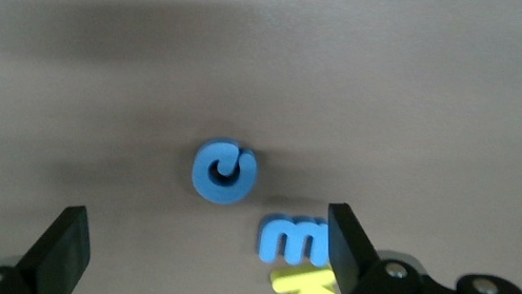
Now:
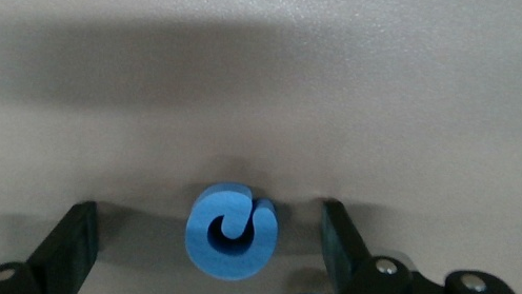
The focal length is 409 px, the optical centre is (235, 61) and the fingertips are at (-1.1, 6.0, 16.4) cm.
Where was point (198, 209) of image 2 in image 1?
[200, 156]
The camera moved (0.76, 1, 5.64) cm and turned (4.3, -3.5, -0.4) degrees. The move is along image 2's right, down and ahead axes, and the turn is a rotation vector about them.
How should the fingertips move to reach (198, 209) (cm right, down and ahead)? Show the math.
Same point in image 1: (200, 156)
Lens distortion: small
Without the rotation = (200, 156) rotated by (-4.3, 3.5, 0.4) degrees = (224, 188)
Disparity in x = 224 − 198 = 26 px
Pixels from centre = 224 − 235 = -11 px
Depth = (focal length × move right − pixels from centre × move ahead) ÷ disparity = (409 × 0.76 − (-11) × 5.64) ÷ 26 = (310.84 − (-62.04)) ÷ 26 = 372.88 ÷ 26 = 14.3 cm
Right of the camera = (x − centre x) × depth ÷ focal length = (198 − 235) × 14.3 ÷ 409 = -1.3 cm
Down from the camera = (y − centre y) × depth ÷ focal length = (209 − 61) × 14.3 ÷ 409 = 5.2 cm
Offset = (right, down, depth) − fingertips = (-1.3, 5.2, 14.3) − (-1.1, 6.0, 16.4) = (-0.2, -0.8, -2.1) cm
Is that point where the fingertips would close? maybe
